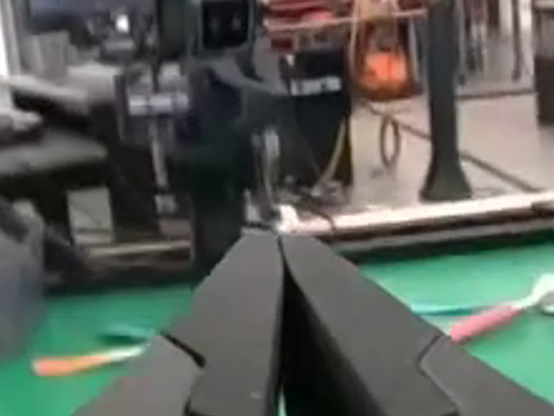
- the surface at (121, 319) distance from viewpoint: 705mm.
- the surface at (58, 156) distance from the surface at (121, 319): 534mm.
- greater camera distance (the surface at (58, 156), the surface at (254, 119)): The surface at (58, 156).
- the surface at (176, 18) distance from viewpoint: 649mm.
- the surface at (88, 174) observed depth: 1195mm.
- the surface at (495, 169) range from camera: 4607mm.
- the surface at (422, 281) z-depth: 740mm.
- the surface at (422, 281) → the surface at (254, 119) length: 247mm.
